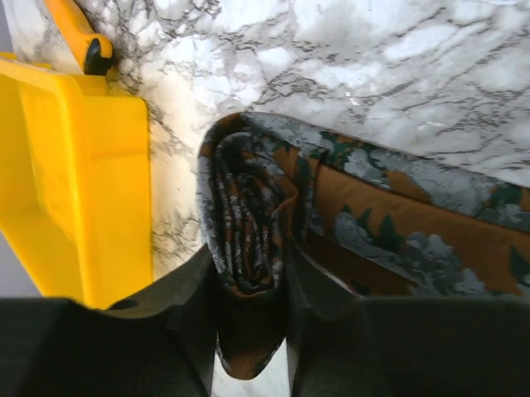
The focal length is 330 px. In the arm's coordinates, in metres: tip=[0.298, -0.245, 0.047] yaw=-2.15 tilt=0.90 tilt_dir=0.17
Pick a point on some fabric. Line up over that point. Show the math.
Fabric: pixel (400, 223)
Where the gripper would land: (294, 225)
Error right in the image ≈ 0.057 m
Error up in the image ≈ 0.017 m
Image right, in the arm's axes = (cos(yaw), sin(yaw)) = (cos(-2.15), sin(-2.15)) = (-0.547, -0.837)
Image up, in the arm's axes = (-sin(yaw), cos(yaw)) = (0.837, -0.547)
Move = error right * image right + error up * image up = 0.057 * (-0.547, -0.837) + 0.017 * (0.837, -0.547) = (-0.017, -0.057) m
Target = tip + move = (0.298, -0.245) + (-0.017, -0.057) = (0.281, -0.302) m
Length of the move = sqrt((-0.017)^2 + (-0.057)^2) = 0.059 m
Lined up before moving (within 0.02 m)? 0.059 >= 0.02, so no
